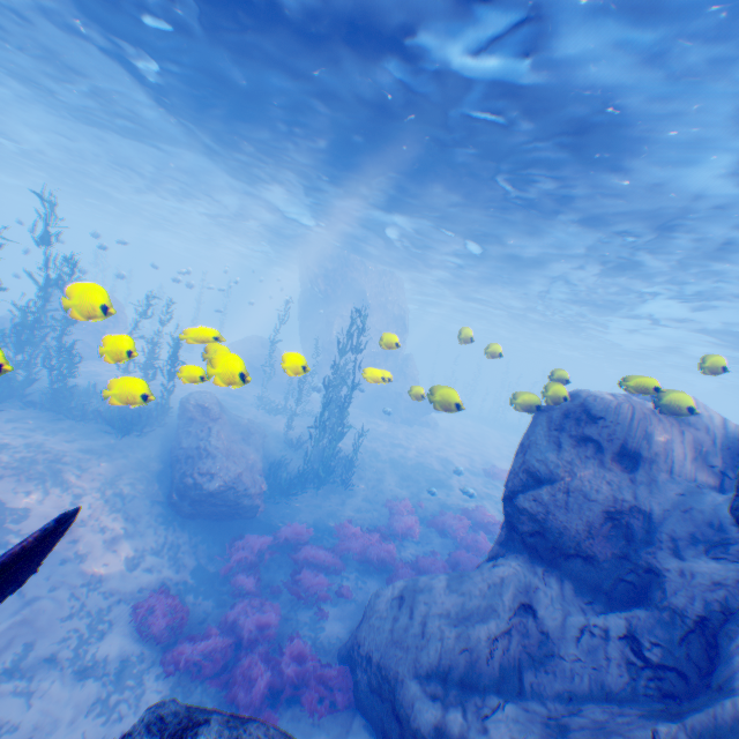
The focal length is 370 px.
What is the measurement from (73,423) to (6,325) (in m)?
12.8

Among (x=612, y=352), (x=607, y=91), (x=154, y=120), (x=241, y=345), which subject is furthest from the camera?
(x=612, y=352)

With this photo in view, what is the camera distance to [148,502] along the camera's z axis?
39.9ft

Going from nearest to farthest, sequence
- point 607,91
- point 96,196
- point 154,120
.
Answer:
point 607,91
point 154,120
point 96,196

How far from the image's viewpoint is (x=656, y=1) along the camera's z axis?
6.01 metres

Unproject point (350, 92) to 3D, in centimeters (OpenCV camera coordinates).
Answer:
(-54, -780, 1042)

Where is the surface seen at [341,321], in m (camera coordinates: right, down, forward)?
(-2.38, -4.02, 31.03)

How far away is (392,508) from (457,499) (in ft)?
11.5

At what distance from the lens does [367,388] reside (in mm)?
33688

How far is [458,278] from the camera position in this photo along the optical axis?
29422 mm

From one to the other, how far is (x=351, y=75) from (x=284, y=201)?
43.7 ft

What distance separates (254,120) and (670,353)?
41.3 m

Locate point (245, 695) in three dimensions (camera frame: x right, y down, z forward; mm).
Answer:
(-2661, 6994, 7922)

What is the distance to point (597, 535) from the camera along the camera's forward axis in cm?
706

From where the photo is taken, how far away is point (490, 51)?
7809mm

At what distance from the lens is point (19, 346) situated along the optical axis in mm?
14336

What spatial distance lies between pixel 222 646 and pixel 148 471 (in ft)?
22.2

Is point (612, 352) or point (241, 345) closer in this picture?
point (241, 345)

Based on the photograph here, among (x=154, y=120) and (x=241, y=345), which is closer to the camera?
(x=154, y=120)

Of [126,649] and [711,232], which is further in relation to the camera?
[711,232]

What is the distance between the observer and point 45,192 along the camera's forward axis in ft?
146

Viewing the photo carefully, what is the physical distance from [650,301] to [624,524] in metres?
20.0

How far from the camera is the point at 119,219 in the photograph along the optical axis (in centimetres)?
5084
